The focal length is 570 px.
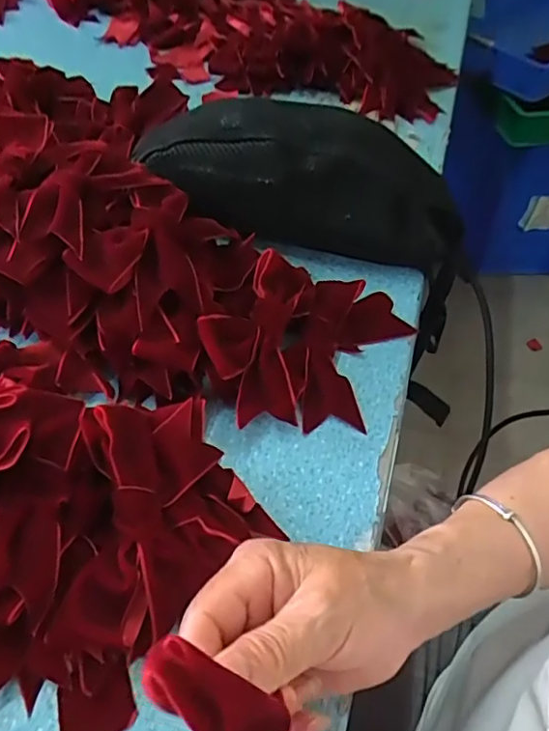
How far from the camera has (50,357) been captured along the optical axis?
0.38 m

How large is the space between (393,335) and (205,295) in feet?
0.48

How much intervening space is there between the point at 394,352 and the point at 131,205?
0.21 m

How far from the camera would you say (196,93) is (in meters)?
0.62

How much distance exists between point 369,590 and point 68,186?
0.965ft

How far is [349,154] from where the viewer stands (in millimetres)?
424

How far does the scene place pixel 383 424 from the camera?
0.38 m

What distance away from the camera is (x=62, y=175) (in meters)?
0.37

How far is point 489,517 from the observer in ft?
1.01

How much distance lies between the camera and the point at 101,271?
34.3cm

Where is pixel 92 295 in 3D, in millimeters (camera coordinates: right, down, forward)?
(-109, -42, 342)

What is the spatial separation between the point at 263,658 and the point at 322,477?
0.15 m

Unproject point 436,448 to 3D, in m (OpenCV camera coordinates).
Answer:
(0.286, 0.147, 1.006)

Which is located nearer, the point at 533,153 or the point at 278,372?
the point at 278,372

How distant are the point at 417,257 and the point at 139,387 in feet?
0.81

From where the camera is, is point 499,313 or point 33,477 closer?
point 33,477

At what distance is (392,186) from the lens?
0.43m

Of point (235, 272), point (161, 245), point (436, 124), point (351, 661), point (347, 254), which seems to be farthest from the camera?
point (436, 124)

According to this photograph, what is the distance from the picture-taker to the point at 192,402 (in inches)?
12.92

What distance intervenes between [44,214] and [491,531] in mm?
319

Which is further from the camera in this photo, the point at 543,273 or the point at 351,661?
the point at 543,273

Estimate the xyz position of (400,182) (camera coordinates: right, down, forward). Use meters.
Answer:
(0.097, -0.141, 0.436)

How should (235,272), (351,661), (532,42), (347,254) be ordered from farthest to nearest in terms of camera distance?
(532,42)
(347,254)
(235,272)
(351,661)
